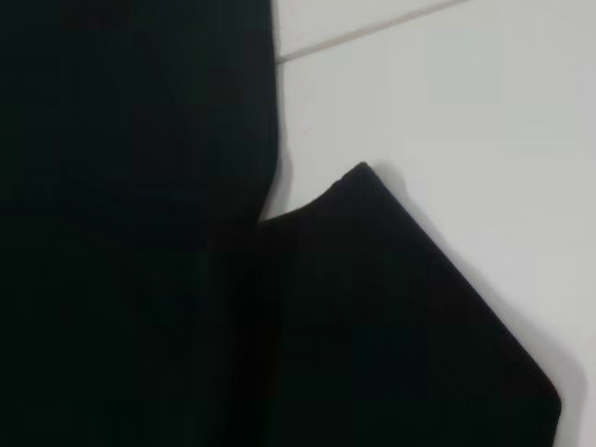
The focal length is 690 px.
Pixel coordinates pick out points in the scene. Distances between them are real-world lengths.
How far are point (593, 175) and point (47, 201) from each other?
249 mm

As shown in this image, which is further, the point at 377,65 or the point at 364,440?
the point at 377,65

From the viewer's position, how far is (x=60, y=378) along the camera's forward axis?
296 millimetres

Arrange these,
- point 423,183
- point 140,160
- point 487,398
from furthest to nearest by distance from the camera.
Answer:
point 140,160 → point 423,183 → point 487,398

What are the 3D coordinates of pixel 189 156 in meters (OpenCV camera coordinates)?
(-0.050, -0.031, 0.322)

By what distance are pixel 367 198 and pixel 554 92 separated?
0.256 ft

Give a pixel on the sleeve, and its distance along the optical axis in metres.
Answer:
[409, 347], 0.240 metres

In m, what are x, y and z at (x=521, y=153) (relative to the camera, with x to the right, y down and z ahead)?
(0.081, -0.025, 0.255)

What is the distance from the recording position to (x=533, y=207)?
245mm

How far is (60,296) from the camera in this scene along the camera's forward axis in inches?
12.46

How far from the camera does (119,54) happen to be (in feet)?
1.230

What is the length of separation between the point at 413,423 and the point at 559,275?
0.068m

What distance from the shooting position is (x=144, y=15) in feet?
1.249

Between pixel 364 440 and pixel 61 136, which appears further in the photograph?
pixel 61 136

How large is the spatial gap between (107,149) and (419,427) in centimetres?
20.7

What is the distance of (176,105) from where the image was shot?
0.341 meters

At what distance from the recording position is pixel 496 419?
0.218m

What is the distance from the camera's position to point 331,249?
269mm
